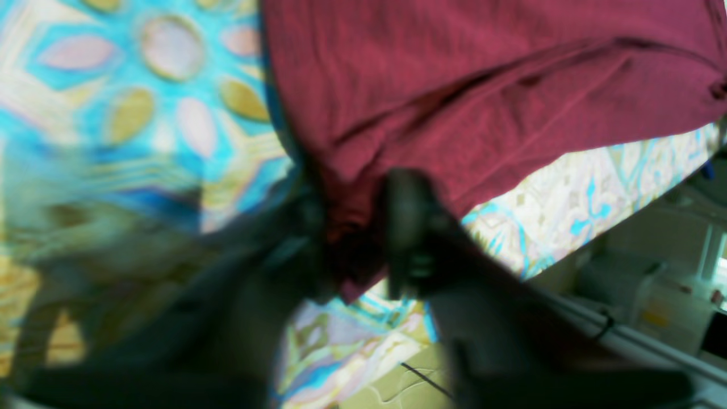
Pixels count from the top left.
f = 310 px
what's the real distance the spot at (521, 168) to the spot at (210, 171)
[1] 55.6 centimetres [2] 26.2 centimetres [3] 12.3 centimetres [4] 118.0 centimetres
3
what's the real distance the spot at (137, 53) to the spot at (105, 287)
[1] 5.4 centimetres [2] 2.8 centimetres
1
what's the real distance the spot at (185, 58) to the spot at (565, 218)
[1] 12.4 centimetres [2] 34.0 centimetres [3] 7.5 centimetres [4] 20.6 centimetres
4
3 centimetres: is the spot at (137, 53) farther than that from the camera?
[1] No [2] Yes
2
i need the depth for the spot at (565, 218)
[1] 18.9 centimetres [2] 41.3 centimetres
1
